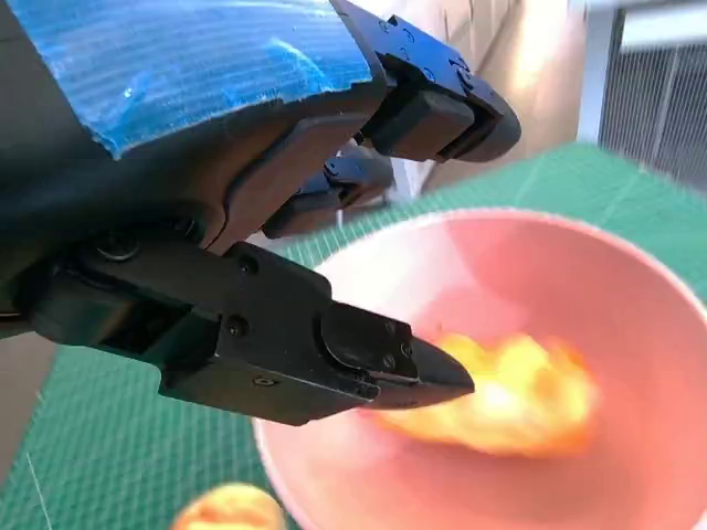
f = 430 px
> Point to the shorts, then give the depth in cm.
This photo doesn't show any shorts.
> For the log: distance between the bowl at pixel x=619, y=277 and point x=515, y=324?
~6.7 cm.
